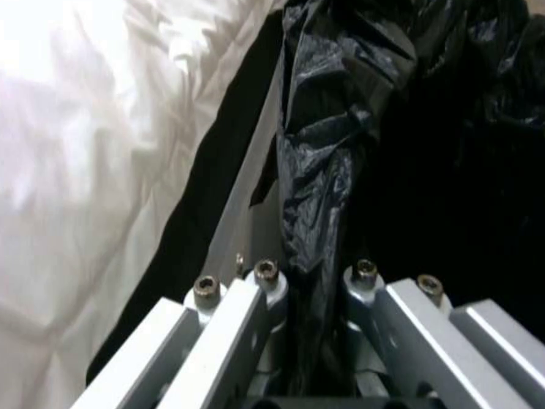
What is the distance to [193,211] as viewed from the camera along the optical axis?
1.686ft

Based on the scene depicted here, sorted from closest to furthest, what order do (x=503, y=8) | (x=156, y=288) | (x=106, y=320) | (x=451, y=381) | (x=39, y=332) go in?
1. (x=451, y=381)
2. (x=503, y=8)
3. (x=39, y=332)
4. (x=106, y=320)
5. (x=156, y=288)

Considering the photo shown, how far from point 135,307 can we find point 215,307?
33.1 centimetres

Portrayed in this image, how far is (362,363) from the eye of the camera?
0.100 meters

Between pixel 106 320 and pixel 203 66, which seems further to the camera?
pixel 203 66

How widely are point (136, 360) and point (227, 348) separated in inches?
0.85

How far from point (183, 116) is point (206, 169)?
0.454 feet

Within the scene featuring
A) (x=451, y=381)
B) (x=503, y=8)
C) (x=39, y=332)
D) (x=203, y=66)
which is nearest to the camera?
(x=451, y=381)

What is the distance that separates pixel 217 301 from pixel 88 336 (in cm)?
26.2

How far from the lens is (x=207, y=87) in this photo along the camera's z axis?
1.665 ft

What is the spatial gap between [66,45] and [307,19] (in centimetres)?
30.7

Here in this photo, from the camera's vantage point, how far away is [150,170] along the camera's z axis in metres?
0.354

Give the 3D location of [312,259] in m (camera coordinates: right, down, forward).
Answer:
(0.013, 0.014, 0.100)

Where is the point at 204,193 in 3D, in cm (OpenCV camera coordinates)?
(-12.6, -1.6, 54.6)

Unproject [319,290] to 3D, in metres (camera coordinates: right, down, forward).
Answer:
(0.015, 0.021, 0.098)

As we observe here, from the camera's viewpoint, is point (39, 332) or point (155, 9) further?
point (155, 9)

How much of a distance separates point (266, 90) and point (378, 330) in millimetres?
806

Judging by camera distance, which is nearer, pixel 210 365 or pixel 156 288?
pixel 210 365

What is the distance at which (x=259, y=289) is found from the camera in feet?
0.294

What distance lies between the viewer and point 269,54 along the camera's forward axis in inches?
35.64

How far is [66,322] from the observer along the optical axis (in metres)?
0.264

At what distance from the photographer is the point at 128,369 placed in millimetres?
68

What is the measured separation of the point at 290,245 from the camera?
106 millimetres
